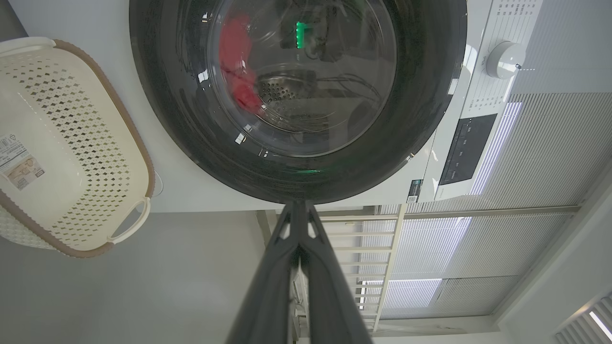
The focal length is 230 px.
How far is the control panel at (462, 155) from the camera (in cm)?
47.6
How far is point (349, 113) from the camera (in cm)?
42.8
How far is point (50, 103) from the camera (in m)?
0.37
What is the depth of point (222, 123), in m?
0.41
